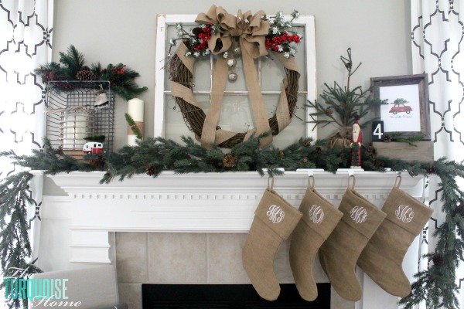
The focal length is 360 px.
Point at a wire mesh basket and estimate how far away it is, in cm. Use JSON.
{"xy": [79, 114], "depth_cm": 159.0}
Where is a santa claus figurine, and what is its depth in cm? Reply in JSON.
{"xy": [356, 145], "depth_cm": 147.8}
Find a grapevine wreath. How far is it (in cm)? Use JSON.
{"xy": [249, 49], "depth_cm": 163.8}
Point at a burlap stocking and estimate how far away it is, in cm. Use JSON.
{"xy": [310, 239], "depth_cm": 145.5}
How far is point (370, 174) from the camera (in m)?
1.495
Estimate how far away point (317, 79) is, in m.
1.721
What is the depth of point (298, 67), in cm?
165.3
